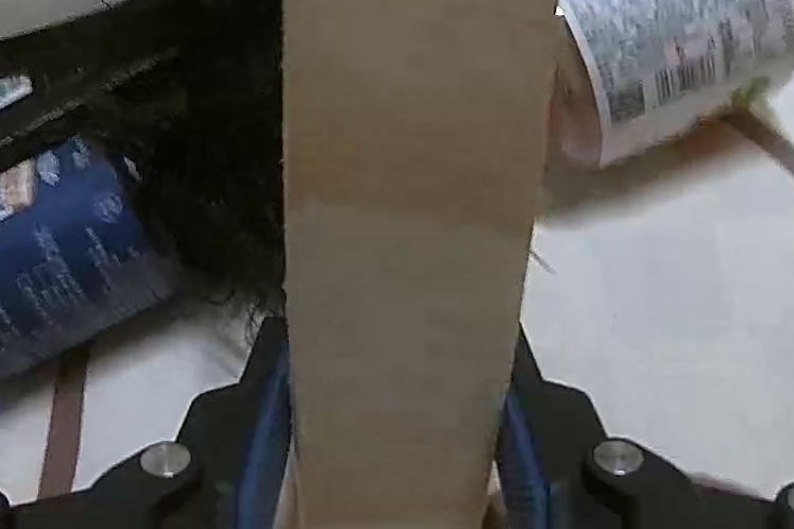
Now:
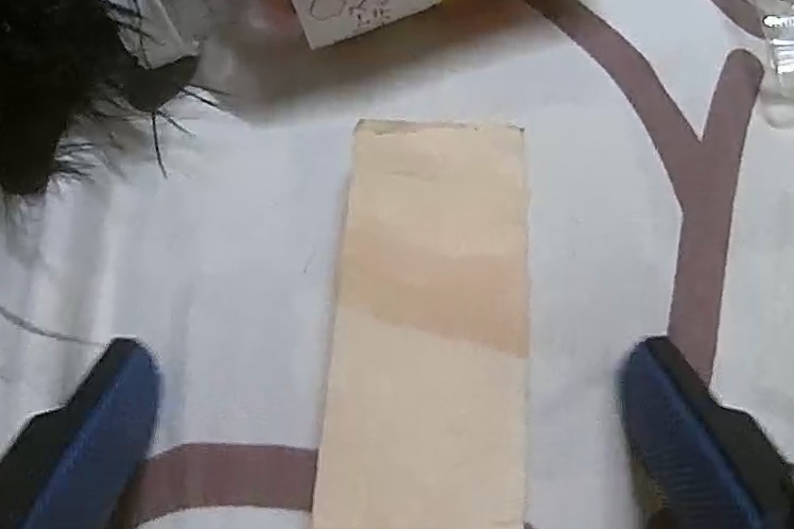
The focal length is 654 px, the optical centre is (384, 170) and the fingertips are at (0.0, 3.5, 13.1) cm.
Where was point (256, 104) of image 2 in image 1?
[549, 210]
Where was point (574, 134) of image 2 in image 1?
[787, 235]
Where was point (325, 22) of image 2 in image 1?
[614, 148]
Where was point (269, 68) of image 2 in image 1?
[559, 181]
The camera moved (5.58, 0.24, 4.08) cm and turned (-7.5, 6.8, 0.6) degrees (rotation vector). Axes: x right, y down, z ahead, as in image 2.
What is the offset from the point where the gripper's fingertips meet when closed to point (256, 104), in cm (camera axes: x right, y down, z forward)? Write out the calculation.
Same point in image 1: (549, 210)
Lens distortion: small
Without the rotation = (549, 210) rotated by (7.5, -6.8, -0.6) degrees = (468, 123)
Disparity in x = 468 - 256 = 212 px
Pixels from centre = 468 - 384 = 84 px
Depth = (focal length × move right - pixels from centre × move ahead) / disparity = (654 × 5.58 - 84 × 4.08) / 212 = (3649.32 - 342.72) / 212 = 3306.6 / 212 = 15.6 cm
Right of the camera = (x - centre x) × depth / focal length = (256 - 384) × 15.6 / 654 = -3.1 cm
Down from the camera = (y - centre y) × depth / focal length = (104 - 170) × 15.6 / 654 = -1.6 cm
From the fingertips = (right, down, depth) - fingertips = (-3.1, -1.6, 15.6) - (0.0, 3.5, 13.1) = (-3.1, -5.1, 2.5) cm
Between the fingers? no
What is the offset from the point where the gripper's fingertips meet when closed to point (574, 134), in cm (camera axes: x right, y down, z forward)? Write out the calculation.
Same point in image 1: (787, 235)
Lens distortion: too large to triangulate
Estimated depth ≈ 13.9 cm
Right of the camera ≈ 4.2 cm
Down from the camera ≈ -0.8 cm
From the fingertips = (right, down, depth) - fingertips = (4.2, -0.8, 13.9) - (0.0, 3.5, 13.1) = (4.2, -4.3, 0.8) cm
Between the fingers? no
